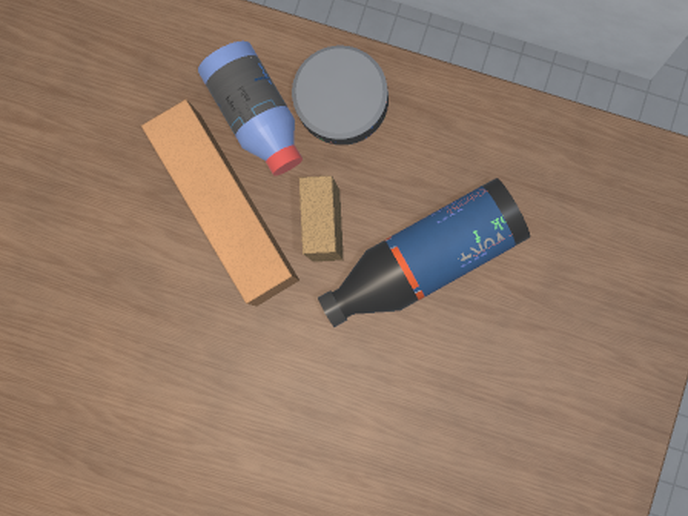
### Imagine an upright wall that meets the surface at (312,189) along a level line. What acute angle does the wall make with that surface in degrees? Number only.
90

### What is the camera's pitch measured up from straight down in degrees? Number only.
7

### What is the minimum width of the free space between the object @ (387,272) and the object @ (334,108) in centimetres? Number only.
9

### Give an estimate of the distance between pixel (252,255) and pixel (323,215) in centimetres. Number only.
7

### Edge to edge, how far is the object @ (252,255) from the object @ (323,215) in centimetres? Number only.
2

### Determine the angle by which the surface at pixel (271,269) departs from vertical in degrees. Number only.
90

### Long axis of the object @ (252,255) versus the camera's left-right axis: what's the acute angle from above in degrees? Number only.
59

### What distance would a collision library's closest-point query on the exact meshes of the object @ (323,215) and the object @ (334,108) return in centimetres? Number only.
4

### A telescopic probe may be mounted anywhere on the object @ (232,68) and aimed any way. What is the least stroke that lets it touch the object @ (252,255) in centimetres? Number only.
2

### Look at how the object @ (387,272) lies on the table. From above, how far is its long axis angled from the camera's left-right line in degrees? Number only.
29

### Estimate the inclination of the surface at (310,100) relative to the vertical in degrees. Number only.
90

